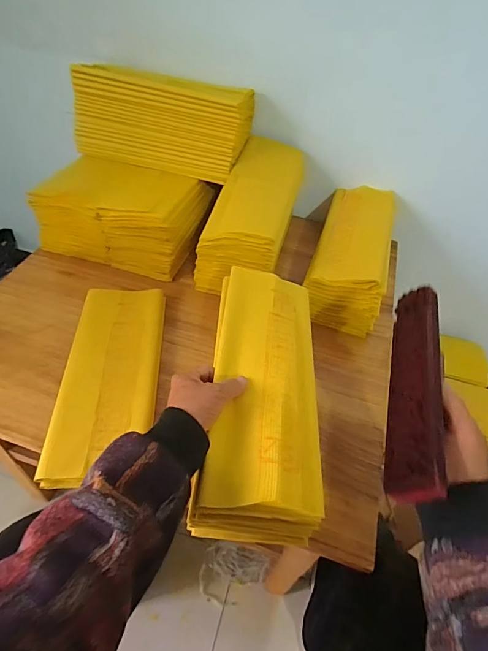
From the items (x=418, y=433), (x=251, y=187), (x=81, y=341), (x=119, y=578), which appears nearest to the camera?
(x=119, y=578)

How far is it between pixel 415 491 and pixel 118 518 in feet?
0.735

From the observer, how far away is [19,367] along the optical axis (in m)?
0.566

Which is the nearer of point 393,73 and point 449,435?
point 449,435

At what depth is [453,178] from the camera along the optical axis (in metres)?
1.207

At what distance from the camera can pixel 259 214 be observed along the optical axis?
0.625 m

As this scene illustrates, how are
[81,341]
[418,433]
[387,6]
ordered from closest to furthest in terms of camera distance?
[418,433] < [81,341] < [387,6]

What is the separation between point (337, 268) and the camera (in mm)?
643

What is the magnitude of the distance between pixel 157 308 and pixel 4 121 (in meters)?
0.996

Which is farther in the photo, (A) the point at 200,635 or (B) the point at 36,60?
(B) the point at 36,60

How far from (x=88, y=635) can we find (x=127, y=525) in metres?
0.064

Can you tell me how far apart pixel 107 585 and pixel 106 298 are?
1.471ft

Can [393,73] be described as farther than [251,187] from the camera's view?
Yes

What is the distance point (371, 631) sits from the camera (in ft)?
1.320

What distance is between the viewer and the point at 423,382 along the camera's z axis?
368 millimetres

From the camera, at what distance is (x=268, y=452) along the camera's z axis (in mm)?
381

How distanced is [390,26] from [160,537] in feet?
4.538

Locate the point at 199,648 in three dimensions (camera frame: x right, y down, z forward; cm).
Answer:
(-8.2, 59.8, 72.6)

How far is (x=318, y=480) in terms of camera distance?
1.281 ft

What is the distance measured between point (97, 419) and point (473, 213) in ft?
4.012

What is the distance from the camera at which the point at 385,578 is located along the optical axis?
0.421 m

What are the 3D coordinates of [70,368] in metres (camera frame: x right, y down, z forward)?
(-0.244, 0.060, 0.549)

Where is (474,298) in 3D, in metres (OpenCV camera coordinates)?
(0.743, -0.086, 1.264)
